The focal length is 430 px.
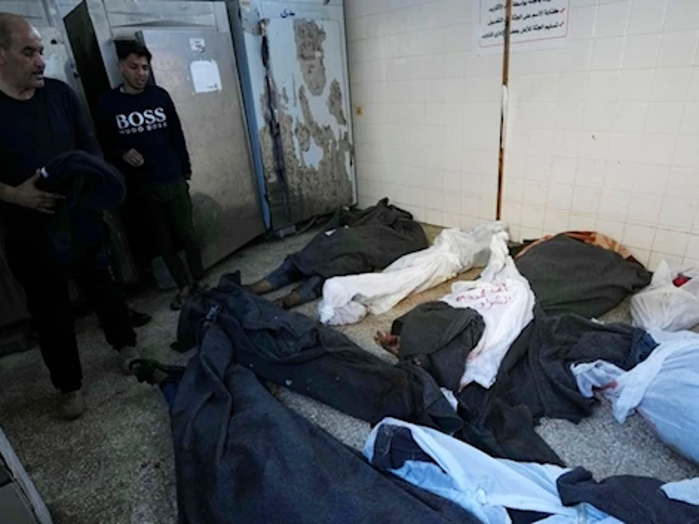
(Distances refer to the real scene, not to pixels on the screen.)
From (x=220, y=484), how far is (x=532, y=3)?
278 cm

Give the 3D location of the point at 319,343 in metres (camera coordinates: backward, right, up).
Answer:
(-1.73, -0.11, -0.33)

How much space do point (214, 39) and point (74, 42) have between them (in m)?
0.73

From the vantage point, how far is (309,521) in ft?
3.50

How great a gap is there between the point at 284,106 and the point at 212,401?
2.32 metres

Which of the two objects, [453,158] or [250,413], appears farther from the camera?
[453,158]

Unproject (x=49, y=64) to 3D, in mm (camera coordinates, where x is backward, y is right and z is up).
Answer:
(-2155, -1420, 942)

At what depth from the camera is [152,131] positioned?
2303mm

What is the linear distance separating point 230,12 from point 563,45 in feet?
6.91

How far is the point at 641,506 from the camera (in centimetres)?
95

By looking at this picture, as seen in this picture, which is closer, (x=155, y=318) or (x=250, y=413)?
(x=250, y=413)

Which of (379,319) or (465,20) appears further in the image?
(465,20)

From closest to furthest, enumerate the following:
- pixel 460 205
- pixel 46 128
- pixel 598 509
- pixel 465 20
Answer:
pixel 598 509 < pixel 46 128 < pixel 465 20 < pixel 460 205

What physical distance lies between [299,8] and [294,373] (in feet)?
8.70

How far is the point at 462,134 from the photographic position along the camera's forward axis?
297 cm

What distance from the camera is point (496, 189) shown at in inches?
114

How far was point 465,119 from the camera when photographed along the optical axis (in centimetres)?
291

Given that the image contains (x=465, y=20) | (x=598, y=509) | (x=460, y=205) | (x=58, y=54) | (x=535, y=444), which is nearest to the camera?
(x=598, y=509)

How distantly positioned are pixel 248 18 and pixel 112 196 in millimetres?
1881

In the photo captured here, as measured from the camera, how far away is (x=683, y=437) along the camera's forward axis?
4.06ft

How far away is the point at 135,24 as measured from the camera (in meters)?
2.40

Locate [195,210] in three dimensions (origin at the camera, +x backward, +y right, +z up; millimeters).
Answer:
(-2813, -976, 332)

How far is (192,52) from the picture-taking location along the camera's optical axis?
261 cm
